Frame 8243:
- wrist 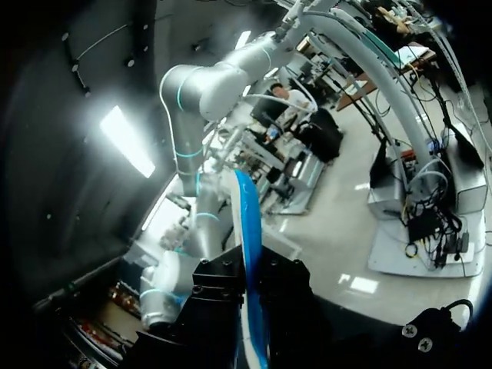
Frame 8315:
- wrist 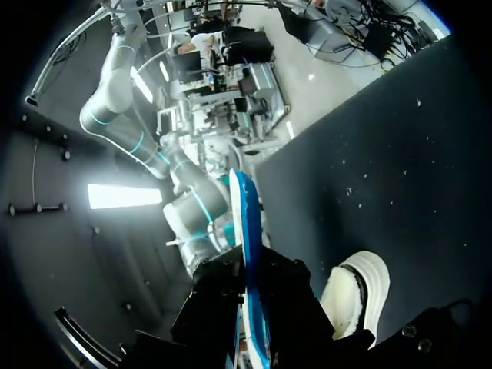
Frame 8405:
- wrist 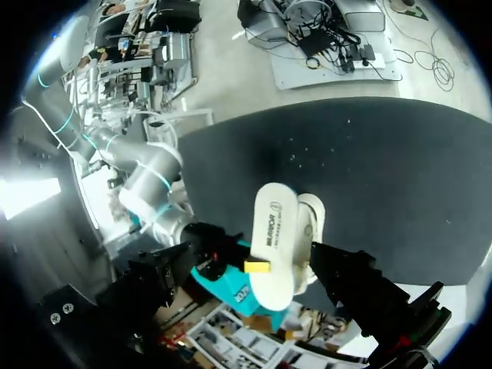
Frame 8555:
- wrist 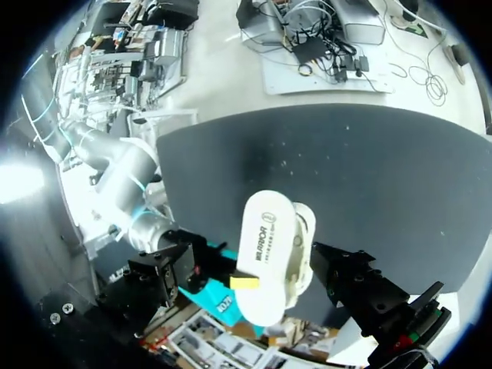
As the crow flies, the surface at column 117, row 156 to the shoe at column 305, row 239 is 39 centimeters.
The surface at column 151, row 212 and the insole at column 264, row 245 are 26 centimeters apart.
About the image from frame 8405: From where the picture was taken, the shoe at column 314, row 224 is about 31 centimeters away.
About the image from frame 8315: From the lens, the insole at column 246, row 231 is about 9 centimeters away.
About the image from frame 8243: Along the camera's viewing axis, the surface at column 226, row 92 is 30 centimeters out.
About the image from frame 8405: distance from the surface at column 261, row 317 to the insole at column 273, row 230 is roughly 190 centimeters
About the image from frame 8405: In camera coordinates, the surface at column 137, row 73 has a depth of 190 centimeters.
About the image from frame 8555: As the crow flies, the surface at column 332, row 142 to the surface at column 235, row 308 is 60 centimeters.
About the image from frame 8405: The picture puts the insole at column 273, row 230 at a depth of 22 centimeters.
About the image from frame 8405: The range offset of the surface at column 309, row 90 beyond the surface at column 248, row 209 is 33 centimeters.
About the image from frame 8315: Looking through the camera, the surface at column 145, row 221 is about 310 centimeters away.
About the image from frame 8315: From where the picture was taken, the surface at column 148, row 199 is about 253 centimeters away.
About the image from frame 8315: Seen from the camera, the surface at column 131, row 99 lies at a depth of 34 centimeters.
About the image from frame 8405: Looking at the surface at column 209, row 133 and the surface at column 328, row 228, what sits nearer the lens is the surface at column 328, row 228.
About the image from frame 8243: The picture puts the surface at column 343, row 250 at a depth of 100 centimeters.
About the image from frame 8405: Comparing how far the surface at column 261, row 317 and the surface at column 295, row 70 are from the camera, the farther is the surface at column 261, row 317.
